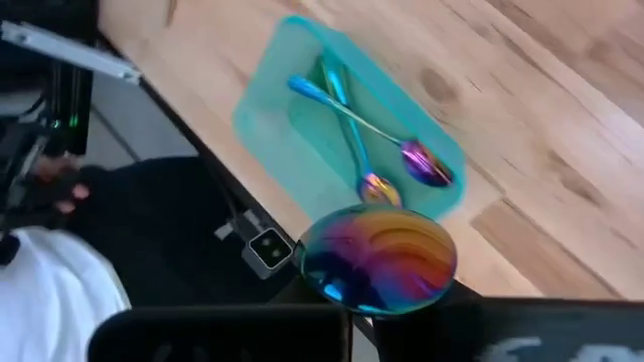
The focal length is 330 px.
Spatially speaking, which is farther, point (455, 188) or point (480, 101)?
point (455, 188)

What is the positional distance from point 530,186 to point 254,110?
0.798 feet

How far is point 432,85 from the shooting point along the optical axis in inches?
10.40

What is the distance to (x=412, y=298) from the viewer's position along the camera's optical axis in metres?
0.061

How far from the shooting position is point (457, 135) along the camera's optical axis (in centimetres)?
26.6

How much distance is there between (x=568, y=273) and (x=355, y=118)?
0.215m

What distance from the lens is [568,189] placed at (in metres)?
0.237

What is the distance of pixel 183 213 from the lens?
418 millimetres

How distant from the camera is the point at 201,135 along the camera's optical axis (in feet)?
1.430

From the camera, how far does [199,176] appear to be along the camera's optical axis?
443mm

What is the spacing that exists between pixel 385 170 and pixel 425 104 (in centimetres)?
7.0

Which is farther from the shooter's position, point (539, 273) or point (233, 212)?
point (233, 212)

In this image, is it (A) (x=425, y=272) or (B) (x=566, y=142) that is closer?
(A) (x=425, y=272)

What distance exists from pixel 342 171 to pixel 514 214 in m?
0.158

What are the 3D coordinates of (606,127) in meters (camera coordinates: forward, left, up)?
(0.214, -0.184, 0.036)

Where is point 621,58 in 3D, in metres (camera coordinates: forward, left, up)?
(0.200, -0.181, 0.075)

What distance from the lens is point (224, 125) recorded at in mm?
406

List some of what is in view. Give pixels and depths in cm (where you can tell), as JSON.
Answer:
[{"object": "bowl", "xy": [372, 303], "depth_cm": 6.5}, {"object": "iridescent spoon", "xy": [377, 259]}]
